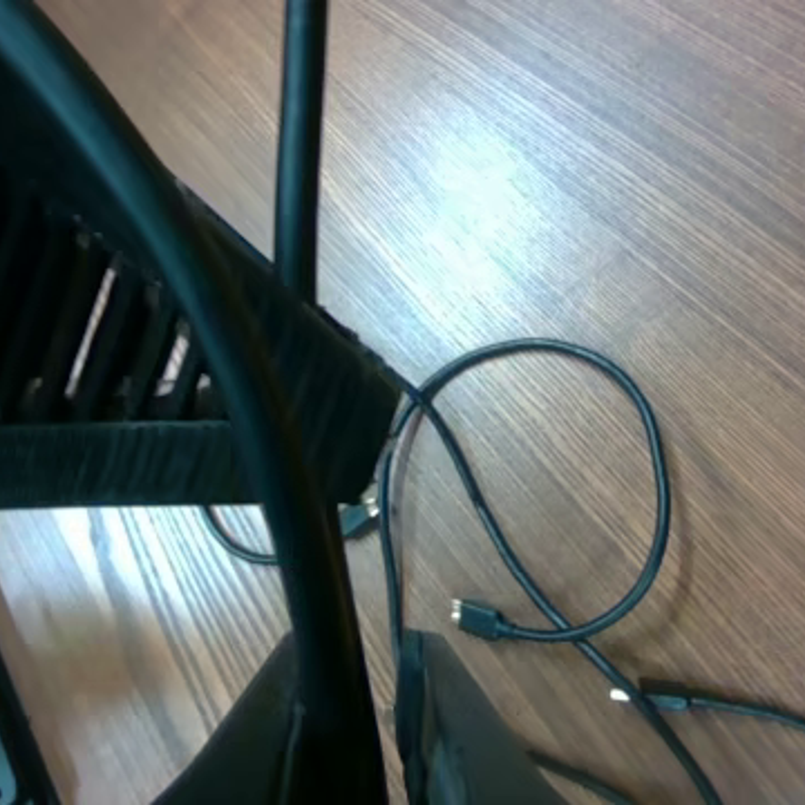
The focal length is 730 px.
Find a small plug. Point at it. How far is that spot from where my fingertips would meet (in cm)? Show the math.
Where the fingertips would meet: pixel (364, 667), depth ≈ 9.5 cm
Small plug: pixel (479, 622), depth ≈ 34.8 cm
Forward = object depth − fingertip depth = 34.8 − 9.5 = 25.3 cm
Right of the fingertips ≈ 5.5 cm
Down from the fingertips ≈ 7.2 cm
Total distance = √(forward² + right² + down²) = √(25.3² + 5.5² + 7.2²) = 26.9 cm
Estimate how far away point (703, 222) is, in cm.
35.5
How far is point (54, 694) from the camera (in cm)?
44.9
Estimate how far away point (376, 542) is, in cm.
38.6
